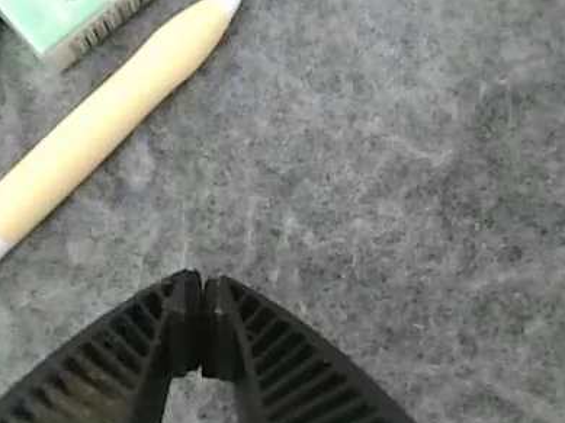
What depth does the camera see the spot at pixel (x=285, y=255) at? Report lengths in cm. A rough figure will do. -> 14 centimeters
How far is the spot at pixel (x=491, y=162) away from the spot at pixel (x=360, y=16)? Report lengths in cm. A rough figure will do. -> 4 centimeters
Estimate depth: the spot at pixel (x=3, y=253). Report lengths in cm. A rough figure will do. -> 13 centimeters
So how far away from us is the spot at pixel (x=272, y=321) in this picture? Report lengths in cm. A rough figure will do. -> 11 centimeters
what depth is the spot at pixel (x=360, y=16) at
Report lengths in cm. A rough figure will do. -> 14 centimeters
